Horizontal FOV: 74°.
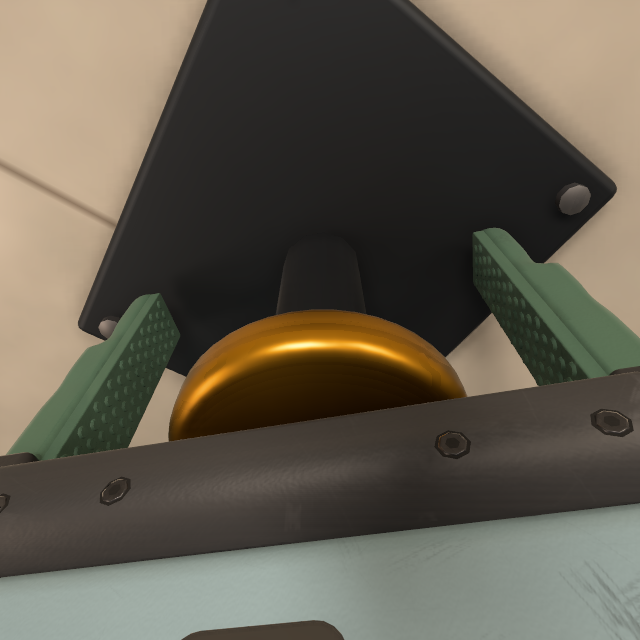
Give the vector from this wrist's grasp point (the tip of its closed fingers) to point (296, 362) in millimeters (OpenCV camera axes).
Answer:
(-2, 19, -84)

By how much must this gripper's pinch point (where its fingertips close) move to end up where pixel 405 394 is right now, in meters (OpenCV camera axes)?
(0.016, 0.025, -0.080)

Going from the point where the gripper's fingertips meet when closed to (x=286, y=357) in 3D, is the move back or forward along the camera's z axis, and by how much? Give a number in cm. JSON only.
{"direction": "back", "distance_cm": 8.4}

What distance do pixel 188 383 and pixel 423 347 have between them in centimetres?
4.2

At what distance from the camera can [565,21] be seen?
0.400 feet

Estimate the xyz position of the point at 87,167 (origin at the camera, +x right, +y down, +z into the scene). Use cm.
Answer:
(-8.0, -5.2, 14.4)

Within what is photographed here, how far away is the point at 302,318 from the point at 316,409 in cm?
1.6

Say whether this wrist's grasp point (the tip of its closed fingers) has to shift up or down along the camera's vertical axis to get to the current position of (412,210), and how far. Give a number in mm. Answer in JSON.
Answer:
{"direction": "up", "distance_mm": 26}

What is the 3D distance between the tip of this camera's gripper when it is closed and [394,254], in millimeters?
31

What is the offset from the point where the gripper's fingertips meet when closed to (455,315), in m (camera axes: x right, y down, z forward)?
(0.056, 0.010, 0.016)

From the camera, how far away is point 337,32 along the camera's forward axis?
11.7 centimetres

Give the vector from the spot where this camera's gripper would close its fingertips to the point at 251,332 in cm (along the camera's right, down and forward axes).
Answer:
(-1.0, 1.4, -7.9)

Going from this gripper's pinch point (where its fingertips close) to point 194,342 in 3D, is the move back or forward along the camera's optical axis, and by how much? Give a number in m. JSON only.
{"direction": "forward", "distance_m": 0.024}

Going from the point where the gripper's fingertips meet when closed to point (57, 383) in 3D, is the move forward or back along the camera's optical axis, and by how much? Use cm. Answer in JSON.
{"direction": "forward", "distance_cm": 4.7}

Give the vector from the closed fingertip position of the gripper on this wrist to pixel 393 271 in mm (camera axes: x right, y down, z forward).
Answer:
(29, -6, 5)

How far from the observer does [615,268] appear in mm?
166

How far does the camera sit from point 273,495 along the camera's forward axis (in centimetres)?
5.7

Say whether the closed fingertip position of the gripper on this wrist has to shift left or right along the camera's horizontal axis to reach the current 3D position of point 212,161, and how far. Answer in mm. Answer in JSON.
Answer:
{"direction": "left", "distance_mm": 33}

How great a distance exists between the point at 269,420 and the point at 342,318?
0.075ft

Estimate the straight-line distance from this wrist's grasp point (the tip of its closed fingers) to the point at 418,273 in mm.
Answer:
39
